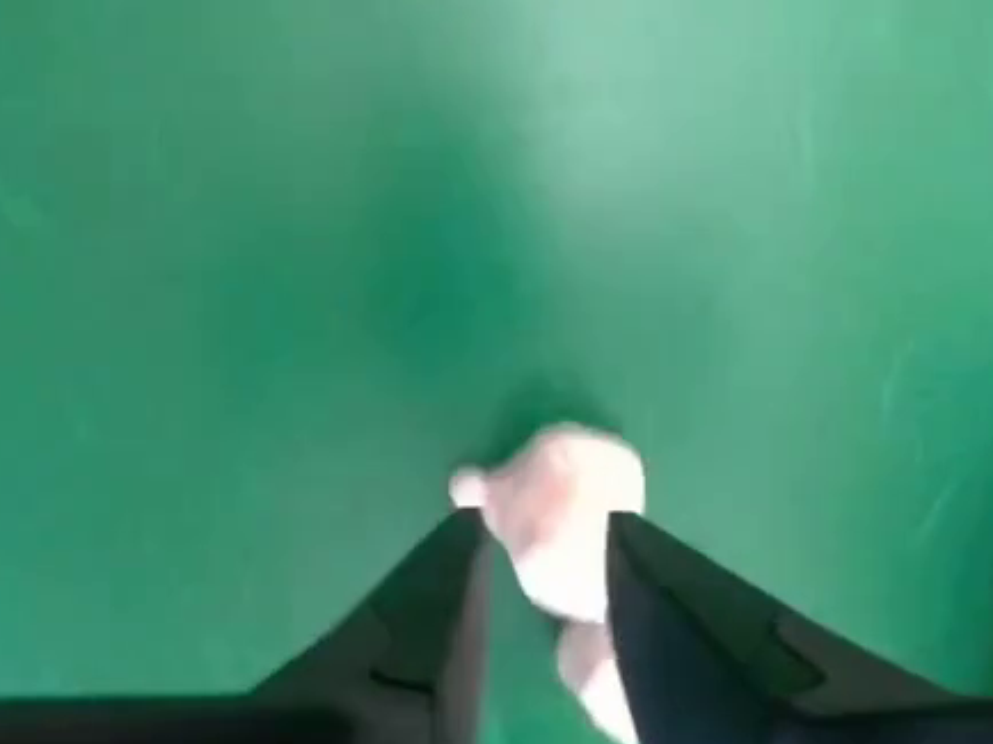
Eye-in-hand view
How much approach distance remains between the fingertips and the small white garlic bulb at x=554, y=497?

0.028m or so.

